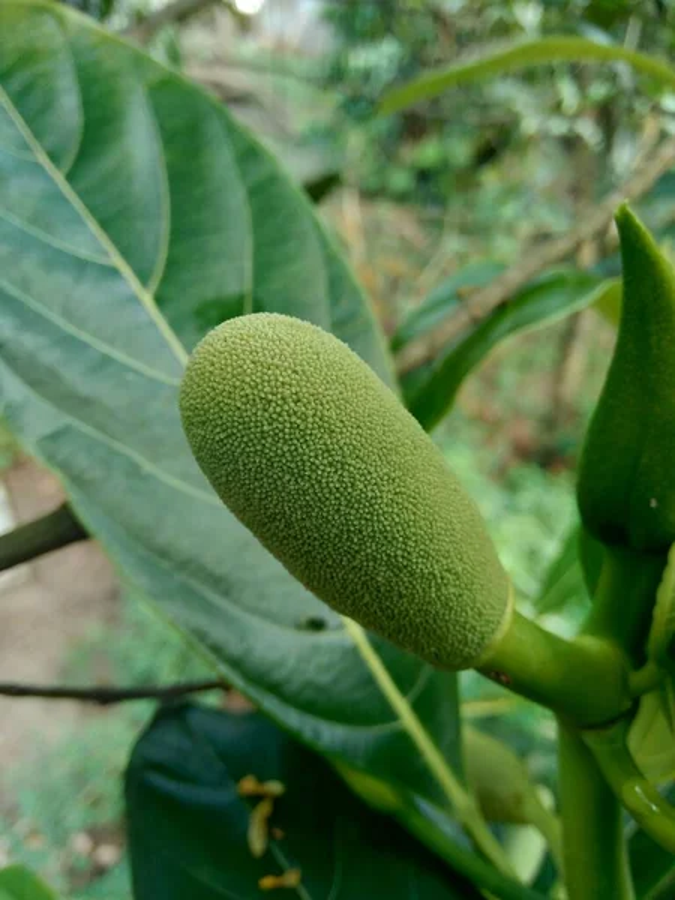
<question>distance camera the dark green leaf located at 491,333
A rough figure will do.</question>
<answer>Looking through the camera, the dark green leaf located at 491,333 is about 13 in away.</answer>
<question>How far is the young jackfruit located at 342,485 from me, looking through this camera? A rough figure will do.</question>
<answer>In this image, the depth of the young jackfruit located at 342,485 is roughly 8 in.</answer>
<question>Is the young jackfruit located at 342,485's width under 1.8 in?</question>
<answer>Yes</answer>
